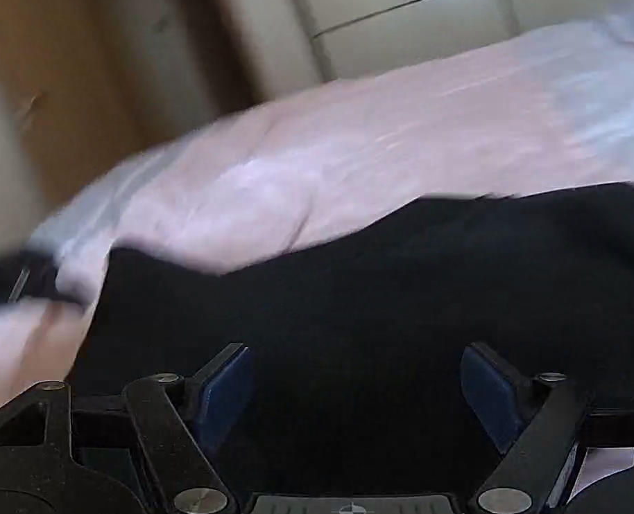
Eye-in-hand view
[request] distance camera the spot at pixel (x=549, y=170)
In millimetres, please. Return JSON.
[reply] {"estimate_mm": 495}
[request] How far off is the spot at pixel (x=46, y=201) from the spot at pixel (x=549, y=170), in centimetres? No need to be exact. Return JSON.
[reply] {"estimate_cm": 217}
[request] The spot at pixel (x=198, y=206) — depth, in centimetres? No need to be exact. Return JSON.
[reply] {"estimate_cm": 84}
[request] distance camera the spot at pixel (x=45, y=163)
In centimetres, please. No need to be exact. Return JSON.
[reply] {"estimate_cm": 213}
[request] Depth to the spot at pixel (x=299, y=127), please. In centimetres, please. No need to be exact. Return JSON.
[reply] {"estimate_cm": 110}
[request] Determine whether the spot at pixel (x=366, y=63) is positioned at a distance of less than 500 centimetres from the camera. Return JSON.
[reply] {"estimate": true}
